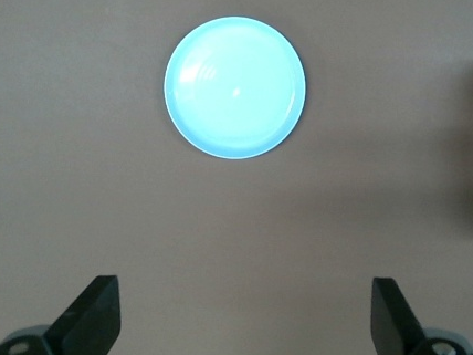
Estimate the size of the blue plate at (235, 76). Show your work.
Real size ≈ 18.7 cm
Edges: (235, 17), (235, 158)
Size in pixels = 158 − 17 = 141 px
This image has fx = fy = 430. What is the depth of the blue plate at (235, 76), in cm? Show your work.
Depth = focal length × real size ÷ size in pixels = 430 × 18.7 ÷ 141 = 57.0 cm
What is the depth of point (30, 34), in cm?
56.6
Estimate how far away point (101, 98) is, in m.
0.577
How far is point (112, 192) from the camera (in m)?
0.590
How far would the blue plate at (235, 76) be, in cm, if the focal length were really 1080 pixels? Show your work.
Depth = focal length × real size ÷ size in pixels = 1080 × 18.7 ÷ 141 = 143.2 cm
